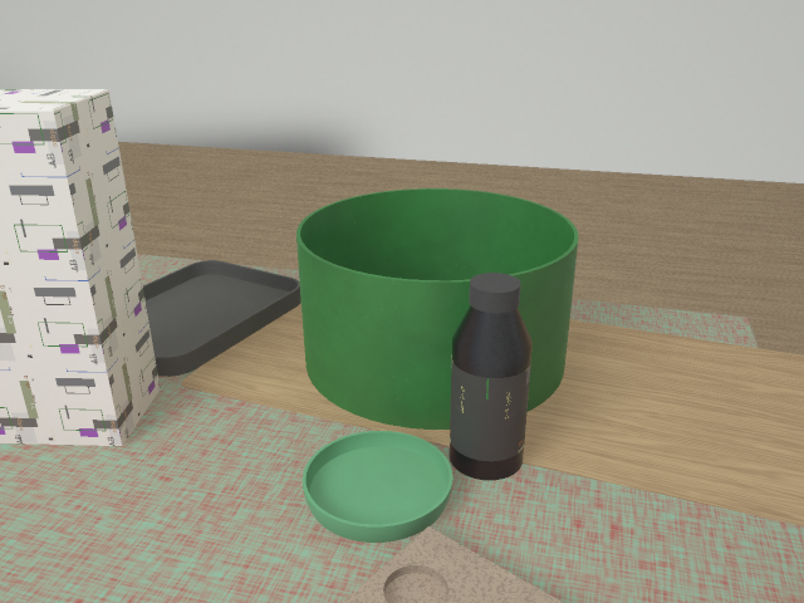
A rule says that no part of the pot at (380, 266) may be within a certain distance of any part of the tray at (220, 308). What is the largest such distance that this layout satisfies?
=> About 0.05 m.
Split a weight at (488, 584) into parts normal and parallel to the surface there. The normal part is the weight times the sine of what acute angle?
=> About 90 deg.
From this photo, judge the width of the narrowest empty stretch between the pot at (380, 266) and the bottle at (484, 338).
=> About 0.01 m.
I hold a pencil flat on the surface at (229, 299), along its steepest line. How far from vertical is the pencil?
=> About 90 deg.
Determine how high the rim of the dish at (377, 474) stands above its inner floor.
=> About 0.01 m.
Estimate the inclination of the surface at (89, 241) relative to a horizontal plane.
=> About 90 deg.
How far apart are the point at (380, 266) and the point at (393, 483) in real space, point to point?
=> About 0.26 m.
